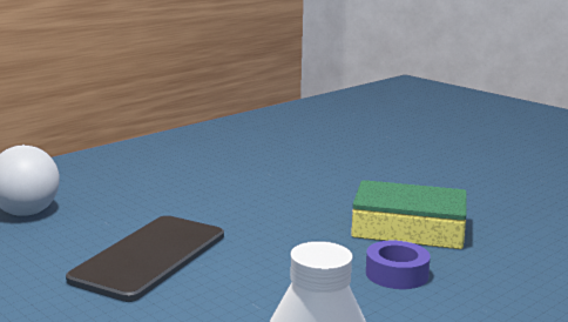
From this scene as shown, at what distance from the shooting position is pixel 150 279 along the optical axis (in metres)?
0.644

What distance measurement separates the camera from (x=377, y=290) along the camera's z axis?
65.5 centimetres

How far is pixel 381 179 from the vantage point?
0.896 metres

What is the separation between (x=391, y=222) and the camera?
735 mm

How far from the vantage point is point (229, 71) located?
4.708ft

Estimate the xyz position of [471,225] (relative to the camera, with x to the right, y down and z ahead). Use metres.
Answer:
(0.174, 0.059, 0.784)

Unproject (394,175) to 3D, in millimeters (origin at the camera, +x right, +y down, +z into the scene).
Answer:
(120, 16, 907)

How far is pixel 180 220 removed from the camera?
75.5 centimetres

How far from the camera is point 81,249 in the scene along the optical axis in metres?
0.710

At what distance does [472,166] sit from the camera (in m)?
0.942

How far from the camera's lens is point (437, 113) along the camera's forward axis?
3.773 ft

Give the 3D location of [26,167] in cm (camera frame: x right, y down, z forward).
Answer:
(-23.6, 0.6, 74.3)
